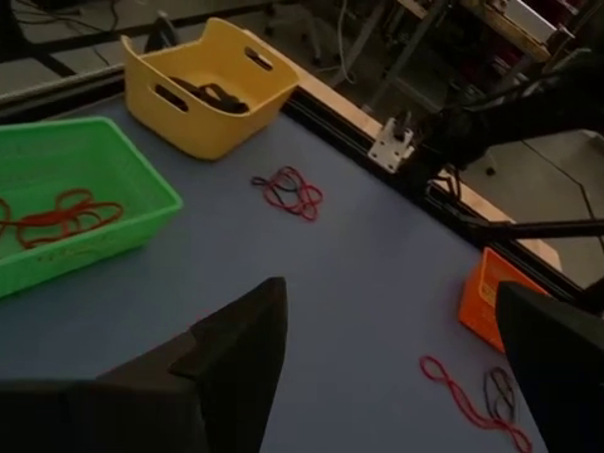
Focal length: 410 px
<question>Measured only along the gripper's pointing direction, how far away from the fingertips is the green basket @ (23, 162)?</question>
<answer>About 22.0 centimeters along the axis.</answer>
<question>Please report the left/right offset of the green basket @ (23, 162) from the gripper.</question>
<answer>Maybe 27.7 centimeters to the left.</answer>
